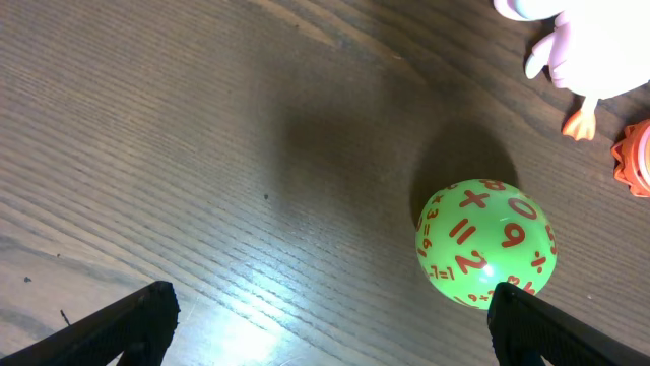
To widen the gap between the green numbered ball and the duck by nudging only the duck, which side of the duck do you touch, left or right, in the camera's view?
left
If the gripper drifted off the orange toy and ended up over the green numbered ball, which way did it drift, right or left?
left
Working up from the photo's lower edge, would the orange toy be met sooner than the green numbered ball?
no
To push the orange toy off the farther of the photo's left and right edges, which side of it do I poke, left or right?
right
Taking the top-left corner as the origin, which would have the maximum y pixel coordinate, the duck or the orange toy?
the orange toy
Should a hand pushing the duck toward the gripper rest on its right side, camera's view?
yes
